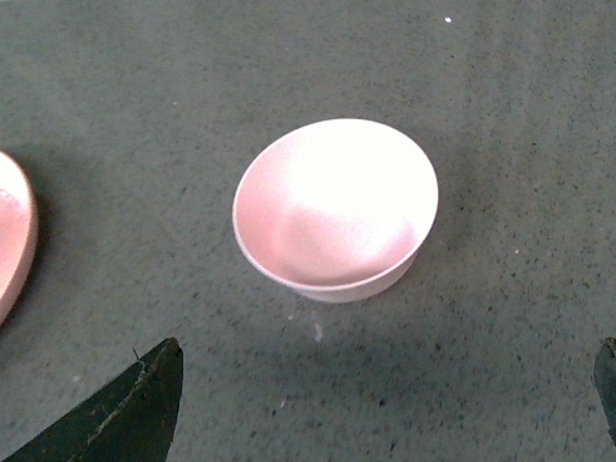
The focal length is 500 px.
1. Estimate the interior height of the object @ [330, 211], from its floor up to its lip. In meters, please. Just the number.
0.042
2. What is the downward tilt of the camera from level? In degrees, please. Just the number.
54
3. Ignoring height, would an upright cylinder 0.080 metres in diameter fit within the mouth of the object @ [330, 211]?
yes
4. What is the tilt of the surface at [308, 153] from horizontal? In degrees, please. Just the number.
66
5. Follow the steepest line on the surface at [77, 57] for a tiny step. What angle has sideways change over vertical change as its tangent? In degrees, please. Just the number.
90
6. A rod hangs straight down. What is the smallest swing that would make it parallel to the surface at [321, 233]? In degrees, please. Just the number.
88
